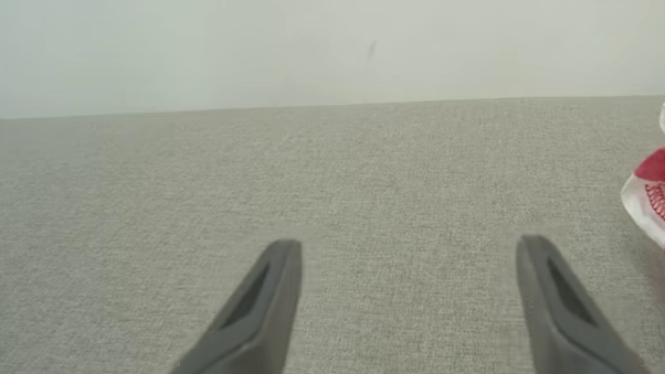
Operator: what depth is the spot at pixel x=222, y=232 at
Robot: approximately 29.2 centimeters
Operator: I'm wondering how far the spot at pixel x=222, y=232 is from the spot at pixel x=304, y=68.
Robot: approximately 35.0 centimeters
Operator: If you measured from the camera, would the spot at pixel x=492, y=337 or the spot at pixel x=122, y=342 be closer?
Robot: the spot at pixel x=492, y=337
